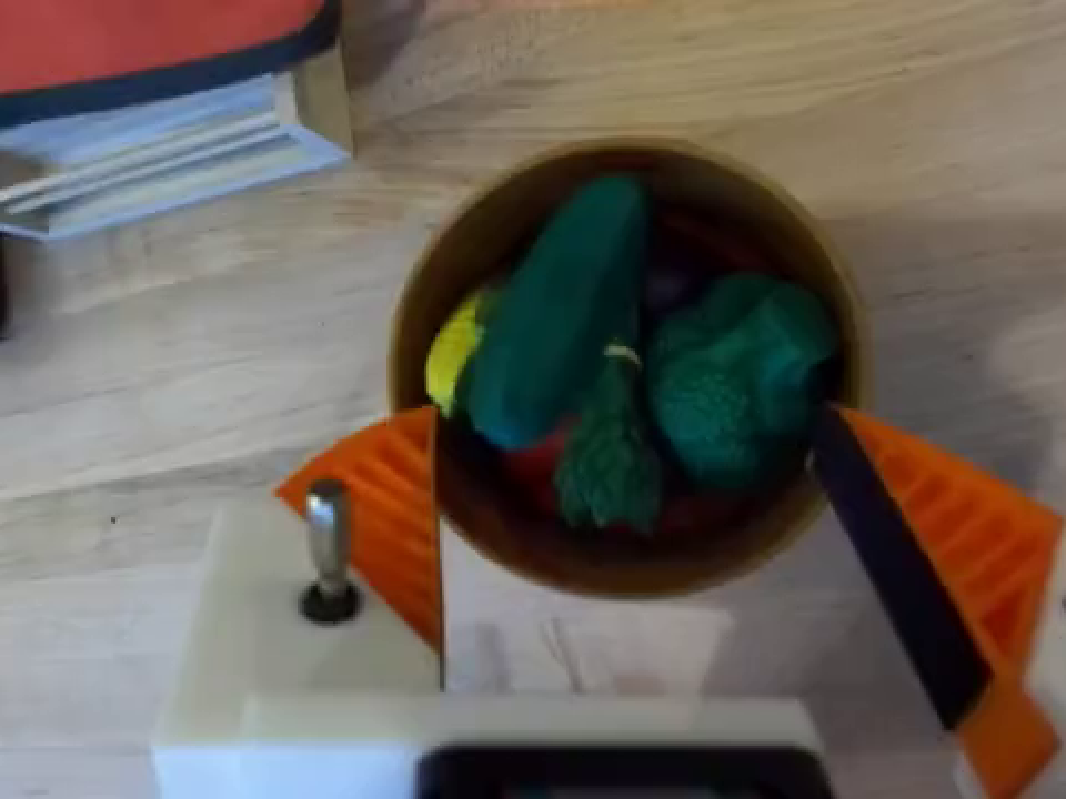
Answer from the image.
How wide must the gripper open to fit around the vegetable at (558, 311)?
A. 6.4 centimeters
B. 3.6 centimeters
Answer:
B
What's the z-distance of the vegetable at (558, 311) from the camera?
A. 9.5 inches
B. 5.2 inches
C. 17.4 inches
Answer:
A
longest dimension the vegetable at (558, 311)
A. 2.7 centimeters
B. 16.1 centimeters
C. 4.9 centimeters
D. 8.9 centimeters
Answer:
D
